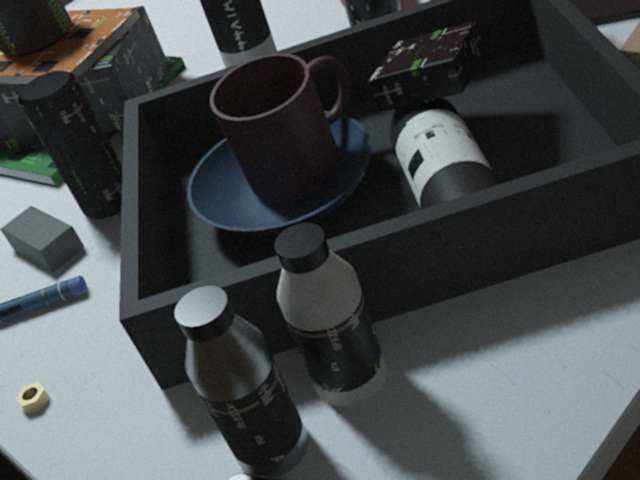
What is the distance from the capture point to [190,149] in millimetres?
822

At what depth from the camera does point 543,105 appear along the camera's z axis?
2.423 ft

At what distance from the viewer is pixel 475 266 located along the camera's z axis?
58.6cm

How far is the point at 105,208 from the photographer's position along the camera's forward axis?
78.1cm

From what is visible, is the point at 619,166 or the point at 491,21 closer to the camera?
the point at 619,166

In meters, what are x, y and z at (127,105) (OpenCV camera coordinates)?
(-0.179, -0.125, 0.786)

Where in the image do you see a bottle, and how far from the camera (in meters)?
[328,318], 0.501 meters

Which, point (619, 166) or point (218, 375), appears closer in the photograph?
point (218, 375)

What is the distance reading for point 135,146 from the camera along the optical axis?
726 millimetres

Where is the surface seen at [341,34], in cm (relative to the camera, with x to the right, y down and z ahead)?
(2.0, -18.9, 77.9)

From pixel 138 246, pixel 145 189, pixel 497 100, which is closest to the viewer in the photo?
pixel 138 246

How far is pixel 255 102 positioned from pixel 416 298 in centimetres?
24.4

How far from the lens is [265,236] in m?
0.705

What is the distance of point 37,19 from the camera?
0.845 m

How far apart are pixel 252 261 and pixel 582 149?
11.03 inches

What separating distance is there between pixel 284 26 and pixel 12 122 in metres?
0.326

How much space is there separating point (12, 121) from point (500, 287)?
0.558 metres

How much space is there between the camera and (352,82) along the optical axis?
807 millimetres

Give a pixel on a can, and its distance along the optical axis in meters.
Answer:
(75, 142), 0.736 meters
